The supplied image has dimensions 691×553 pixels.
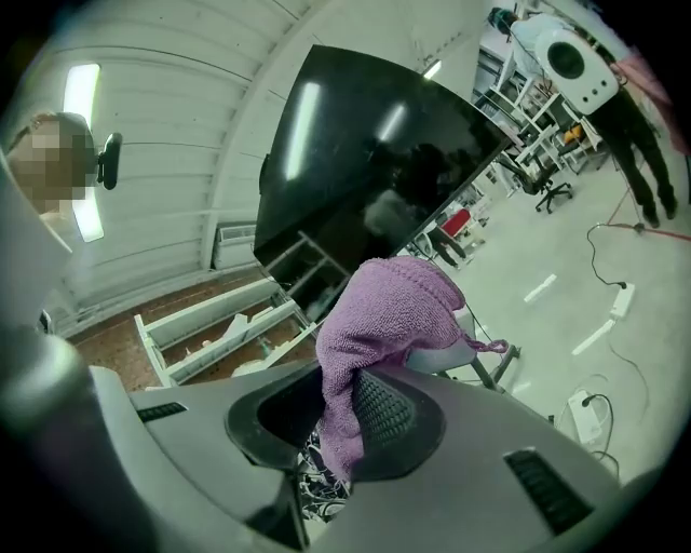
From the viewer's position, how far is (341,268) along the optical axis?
703 mm

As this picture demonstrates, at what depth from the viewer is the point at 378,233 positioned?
53.1 centimetres

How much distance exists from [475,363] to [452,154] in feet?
2.844

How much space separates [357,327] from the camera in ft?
0.302

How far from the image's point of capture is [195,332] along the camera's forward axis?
1534mm

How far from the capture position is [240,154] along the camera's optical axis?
1373 mm

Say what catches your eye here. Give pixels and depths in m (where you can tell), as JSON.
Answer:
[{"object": "black screen", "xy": [367, 174], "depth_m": 0.451}, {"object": "purple cloth", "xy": [396, 307]}]

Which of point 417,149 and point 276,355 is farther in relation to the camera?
point 276,355

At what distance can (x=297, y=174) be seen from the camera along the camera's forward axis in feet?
1.911

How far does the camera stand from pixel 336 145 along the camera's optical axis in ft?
1.472

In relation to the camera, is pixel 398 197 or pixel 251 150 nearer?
pixel 398 197

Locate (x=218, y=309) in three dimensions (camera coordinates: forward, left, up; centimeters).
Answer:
(159.1, 141.6, -36.3)

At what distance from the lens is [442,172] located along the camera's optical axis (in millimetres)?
340

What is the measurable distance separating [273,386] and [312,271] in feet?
2.556

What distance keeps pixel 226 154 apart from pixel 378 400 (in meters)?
1.980

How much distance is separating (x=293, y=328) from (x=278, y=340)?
0.342m

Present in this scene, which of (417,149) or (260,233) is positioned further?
(260,233)

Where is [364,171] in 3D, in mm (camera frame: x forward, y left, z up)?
(451, -68, 330)
